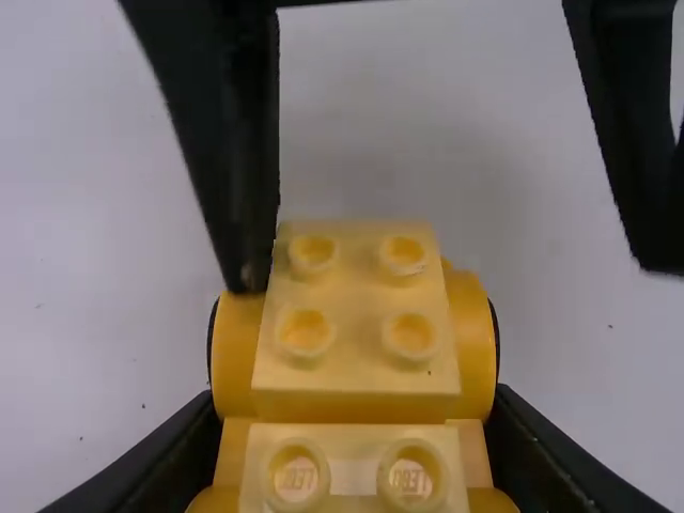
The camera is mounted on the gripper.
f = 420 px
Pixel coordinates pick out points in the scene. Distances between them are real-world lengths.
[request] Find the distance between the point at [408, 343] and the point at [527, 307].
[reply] 0.064 meters.
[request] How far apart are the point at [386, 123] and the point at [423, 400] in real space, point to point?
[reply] 0.129 meters.
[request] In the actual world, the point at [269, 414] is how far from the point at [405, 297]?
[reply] 0.030 meters.
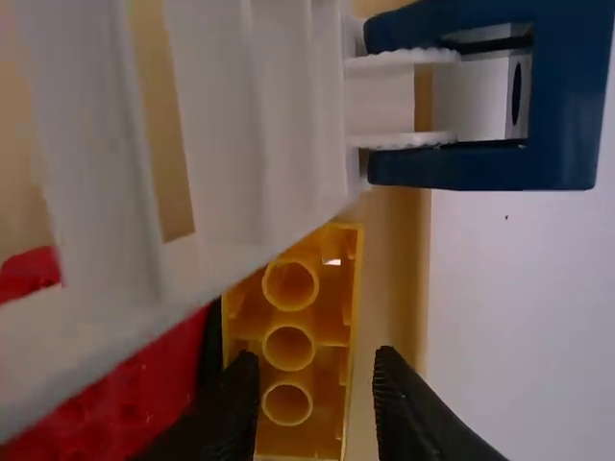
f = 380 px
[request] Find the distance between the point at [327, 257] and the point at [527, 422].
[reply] 0.095 meters.
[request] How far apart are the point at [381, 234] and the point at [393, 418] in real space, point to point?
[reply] 0.047 meters.
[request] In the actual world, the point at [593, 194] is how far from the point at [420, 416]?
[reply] 0.084 meters.
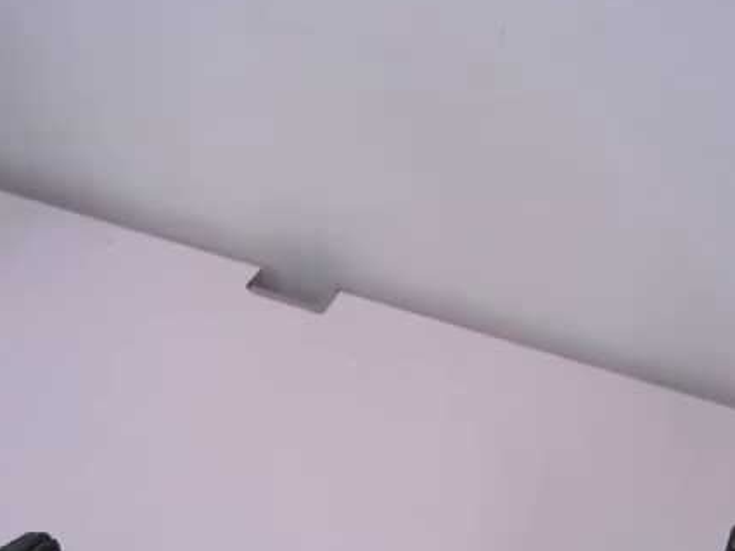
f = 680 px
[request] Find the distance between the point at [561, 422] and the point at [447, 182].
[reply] 0.175 meters.
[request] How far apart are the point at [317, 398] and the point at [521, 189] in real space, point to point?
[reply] 0.189 meters.
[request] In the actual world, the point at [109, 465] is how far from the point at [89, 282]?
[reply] 0.175 meters.
